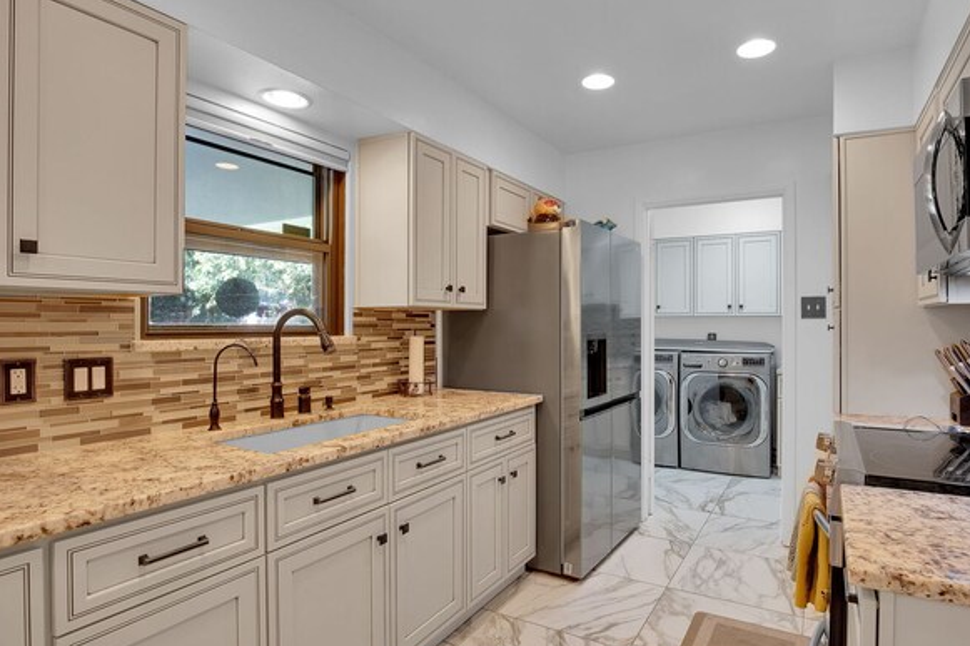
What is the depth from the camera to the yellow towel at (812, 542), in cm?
171.2
